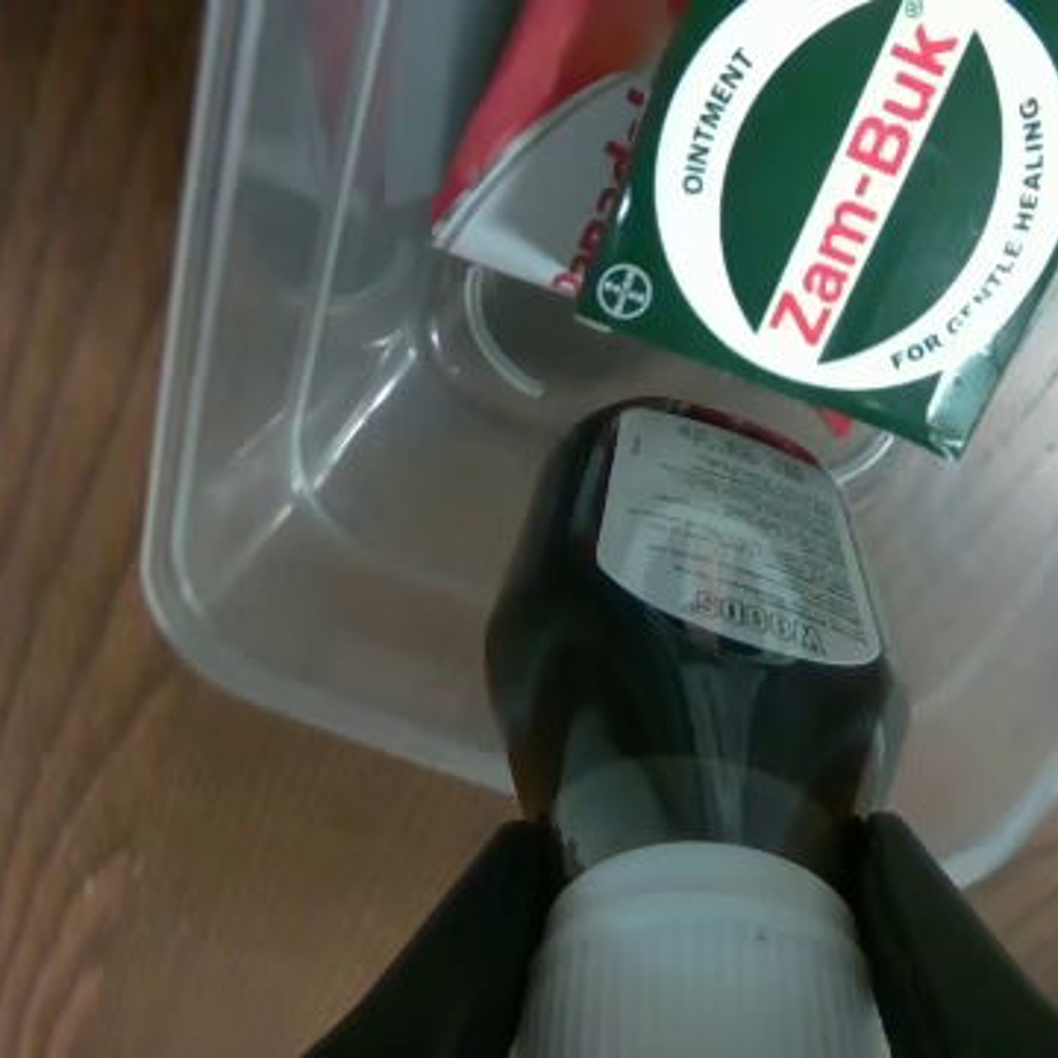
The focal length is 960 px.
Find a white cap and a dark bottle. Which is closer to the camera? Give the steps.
White cap: at (697, 965), depth ≈ 7.0 cm
Dark bottle: at (697, 695), depth ≈ 9.3 cm
Depths: 7.0 < 9.3
Closer: white cap
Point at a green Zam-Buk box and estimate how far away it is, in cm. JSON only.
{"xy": [886, 133], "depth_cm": 12.5}
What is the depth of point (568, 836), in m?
0.09
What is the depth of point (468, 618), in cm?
24.8
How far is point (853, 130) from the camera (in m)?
0.12
